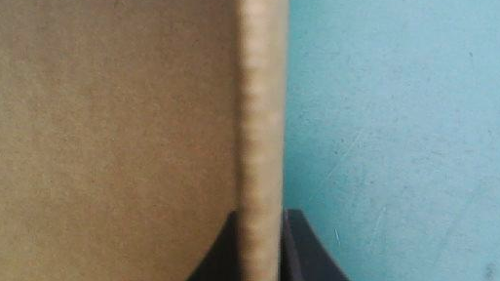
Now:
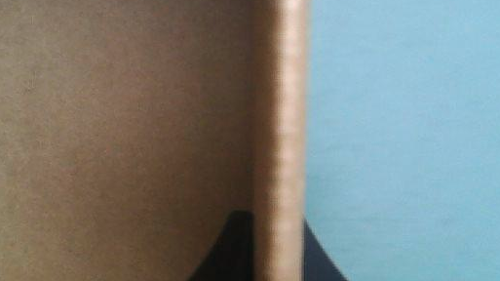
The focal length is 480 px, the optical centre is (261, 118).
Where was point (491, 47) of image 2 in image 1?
out of view
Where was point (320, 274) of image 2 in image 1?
on the gripper
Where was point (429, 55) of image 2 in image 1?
out of view
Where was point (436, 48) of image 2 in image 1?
out of view
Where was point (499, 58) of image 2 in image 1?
out of view
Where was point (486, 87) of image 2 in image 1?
out of view
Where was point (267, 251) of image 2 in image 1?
on the gripper
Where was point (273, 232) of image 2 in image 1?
moved
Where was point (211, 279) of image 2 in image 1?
on the gripper
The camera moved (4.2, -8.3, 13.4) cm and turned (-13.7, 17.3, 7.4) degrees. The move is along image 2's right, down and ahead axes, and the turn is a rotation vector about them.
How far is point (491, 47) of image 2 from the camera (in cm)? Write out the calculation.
Match in image 1: out of view, so can't triangulate
Depth ≈ 21.0 cm
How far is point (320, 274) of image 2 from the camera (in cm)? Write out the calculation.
Match in image 1: it moves with the camera, so can't triangulate
Depth ≈ 8.8 cm
